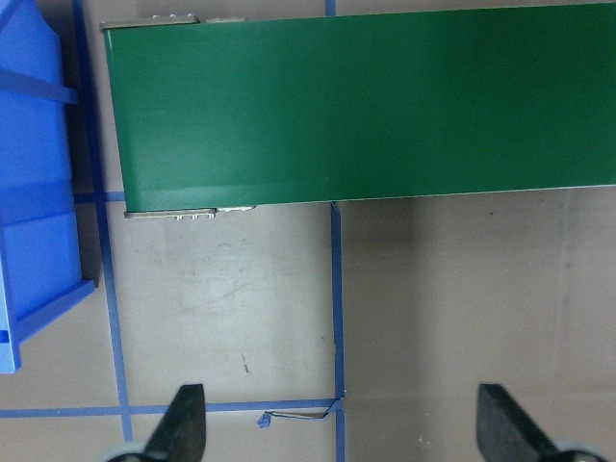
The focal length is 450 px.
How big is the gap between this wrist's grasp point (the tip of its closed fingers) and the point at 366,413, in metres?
0.374

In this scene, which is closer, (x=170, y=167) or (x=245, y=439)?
(x=170, y=167)

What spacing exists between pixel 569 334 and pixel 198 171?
0.425m

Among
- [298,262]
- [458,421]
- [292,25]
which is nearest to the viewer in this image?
[292,25]

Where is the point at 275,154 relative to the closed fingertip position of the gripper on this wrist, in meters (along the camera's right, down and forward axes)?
(-0.042, -0.124, 0.221)

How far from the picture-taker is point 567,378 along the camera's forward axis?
0.496 meters

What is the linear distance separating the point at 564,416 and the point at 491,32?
1.383 feet

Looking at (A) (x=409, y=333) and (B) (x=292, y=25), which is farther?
(A) (x=409, y=333)

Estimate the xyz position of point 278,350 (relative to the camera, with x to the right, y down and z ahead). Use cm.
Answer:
(-3.5, 12.9, 48.7)

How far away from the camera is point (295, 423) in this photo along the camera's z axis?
19.79 inches

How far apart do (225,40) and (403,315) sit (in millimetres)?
321

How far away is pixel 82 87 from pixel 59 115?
0.038m

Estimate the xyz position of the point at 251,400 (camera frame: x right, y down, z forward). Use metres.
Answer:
(-0.066, 0.187, 0.497)

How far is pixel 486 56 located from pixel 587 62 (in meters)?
0.085

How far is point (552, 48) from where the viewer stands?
0.369 metres

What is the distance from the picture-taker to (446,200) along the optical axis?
0.460 metres

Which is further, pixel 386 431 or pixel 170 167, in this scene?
pixel 386 431

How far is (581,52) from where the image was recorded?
0.369 meters

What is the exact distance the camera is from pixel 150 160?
38.1 cm

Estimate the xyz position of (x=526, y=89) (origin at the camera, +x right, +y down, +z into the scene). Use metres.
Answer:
(0.182, -0.121, 0.374)

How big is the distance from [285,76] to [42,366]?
405mm

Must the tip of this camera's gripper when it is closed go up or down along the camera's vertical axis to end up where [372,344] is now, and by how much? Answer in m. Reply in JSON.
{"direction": "down", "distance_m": 0.064}

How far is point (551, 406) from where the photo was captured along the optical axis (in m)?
0.502

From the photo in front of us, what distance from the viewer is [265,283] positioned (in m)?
0.474

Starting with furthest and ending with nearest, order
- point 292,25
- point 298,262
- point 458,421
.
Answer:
point 458,421, point 298,262, point 292,25

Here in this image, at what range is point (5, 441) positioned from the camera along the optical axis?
503 mm

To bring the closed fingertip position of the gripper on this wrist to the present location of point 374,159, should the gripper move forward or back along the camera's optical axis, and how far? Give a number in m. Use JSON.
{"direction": "forward", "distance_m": 0.222}
